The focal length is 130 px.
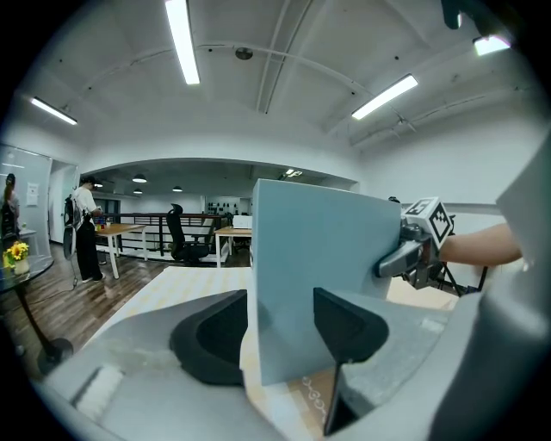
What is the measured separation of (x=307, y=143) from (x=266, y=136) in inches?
38.19

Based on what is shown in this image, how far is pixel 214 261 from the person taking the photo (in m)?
2.40

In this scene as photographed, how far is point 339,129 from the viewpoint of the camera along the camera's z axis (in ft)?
8.74

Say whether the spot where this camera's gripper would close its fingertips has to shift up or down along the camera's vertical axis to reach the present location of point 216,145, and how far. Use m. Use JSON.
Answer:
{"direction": "up", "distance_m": 1.678}

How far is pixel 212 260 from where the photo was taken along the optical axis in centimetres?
240.1

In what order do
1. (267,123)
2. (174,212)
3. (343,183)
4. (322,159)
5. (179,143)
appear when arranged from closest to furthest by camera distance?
(174,212)
(179,143)
(267,123)
(322,159)
(343,183)

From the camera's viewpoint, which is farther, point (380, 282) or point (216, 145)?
point (216, 145)

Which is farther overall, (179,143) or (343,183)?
(343,183)

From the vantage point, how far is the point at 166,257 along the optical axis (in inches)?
83.79

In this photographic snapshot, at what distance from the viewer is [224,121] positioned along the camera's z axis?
2.16 metres

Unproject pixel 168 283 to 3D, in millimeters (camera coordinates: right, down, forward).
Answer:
(-461, 237, 411)

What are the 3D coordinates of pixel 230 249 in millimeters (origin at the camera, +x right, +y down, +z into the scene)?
(-1219, 563, 3012)

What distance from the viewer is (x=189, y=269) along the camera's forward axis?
57.8 centimetres

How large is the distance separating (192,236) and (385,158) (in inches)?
175.92

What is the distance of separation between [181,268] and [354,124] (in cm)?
388.8

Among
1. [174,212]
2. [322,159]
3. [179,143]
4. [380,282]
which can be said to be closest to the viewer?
[380,282]

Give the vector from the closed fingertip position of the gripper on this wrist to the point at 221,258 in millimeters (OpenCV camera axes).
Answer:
(-1220, 620, 2394)

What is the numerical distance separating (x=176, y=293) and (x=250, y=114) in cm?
329.7

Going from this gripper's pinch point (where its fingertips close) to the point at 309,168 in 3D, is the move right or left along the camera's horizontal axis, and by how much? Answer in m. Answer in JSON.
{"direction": "right", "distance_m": 0.646}

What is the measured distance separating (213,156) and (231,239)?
1912 millimetres

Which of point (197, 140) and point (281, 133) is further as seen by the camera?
point (281, 133)

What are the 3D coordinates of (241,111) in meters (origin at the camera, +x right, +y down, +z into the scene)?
(-0.847, -2.488, 2.219)

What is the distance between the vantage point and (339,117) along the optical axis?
2.19 m

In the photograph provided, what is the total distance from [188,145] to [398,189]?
4484mm

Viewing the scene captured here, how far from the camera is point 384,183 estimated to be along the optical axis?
2.52 m

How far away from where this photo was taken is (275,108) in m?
2.32

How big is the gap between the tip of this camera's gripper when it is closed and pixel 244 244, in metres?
3.62
